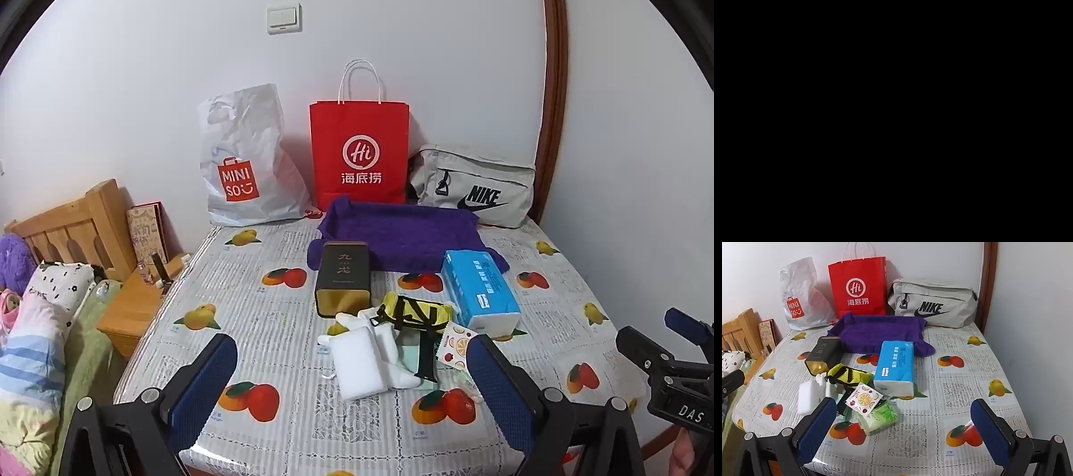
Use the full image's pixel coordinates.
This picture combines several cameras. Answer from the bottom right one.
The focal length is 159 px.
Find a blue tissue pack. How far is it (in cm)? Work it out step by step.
Pixel: (895, 367)
Opposite edges: (876, 369), (913, 369)
Span in pixels = 913 - 876 = 37 px
Real span ~ 8.7 cm
Distance from the camera = focal length * real span / span in pixels = 159 * 8.7 / 37 = 37.4 cm
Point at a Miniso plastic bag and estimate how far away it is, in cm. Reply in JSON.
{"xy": [800, 299], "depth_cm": 52.2}
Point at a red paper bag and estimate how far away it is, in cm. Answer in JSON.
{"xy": [859, 289], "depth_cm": 60.3}
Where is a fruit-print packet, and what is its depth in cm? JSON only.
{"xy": [864, 397], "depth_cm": 32.6}
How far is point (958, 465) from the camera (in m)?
0.231
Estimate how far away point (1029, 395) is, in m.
0.432
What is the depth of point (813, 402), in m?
0.296
